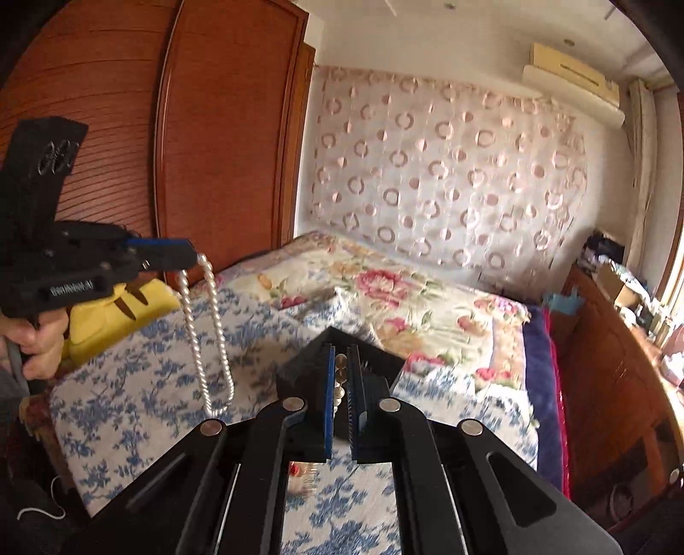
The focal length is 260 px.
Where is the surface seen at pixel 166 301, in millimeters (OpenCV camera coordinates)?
(-503, 38, 640)

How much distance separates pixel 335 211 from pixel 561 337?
2.099 meters

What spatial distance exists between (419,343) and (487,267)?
4.528 ft

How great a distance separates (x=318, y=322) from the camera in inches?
33.78

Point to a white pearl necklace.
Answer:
(205,333)

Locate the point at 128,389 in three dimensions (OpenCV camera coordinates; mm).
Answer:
(-319, 154, 277)

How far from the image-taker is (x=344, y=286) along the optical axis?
1.202 m

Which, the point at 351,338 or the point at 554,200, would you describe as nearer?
the point at 351,338

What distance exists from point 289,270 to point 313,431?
3.720 ft

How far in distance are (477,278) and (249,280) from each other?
177.6 cm

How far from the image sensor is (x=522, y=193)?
1516 millimetres

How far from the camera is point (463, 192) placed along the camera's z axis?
1749 mm

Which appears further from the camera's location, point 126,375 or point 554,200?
point 554,200

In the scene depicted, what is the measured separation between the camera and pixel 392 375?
35.7cm

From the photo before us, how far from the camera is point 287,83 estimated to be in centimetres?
103.2

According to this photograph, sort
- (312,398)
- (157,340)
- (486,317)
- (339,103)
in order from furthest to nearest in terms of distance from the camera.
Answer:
(339,103) > (486,317) > (157,340) > (312,398)

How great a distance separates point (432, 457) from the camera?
5.5 centimetres

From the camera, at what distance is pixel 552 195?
1.388 metres
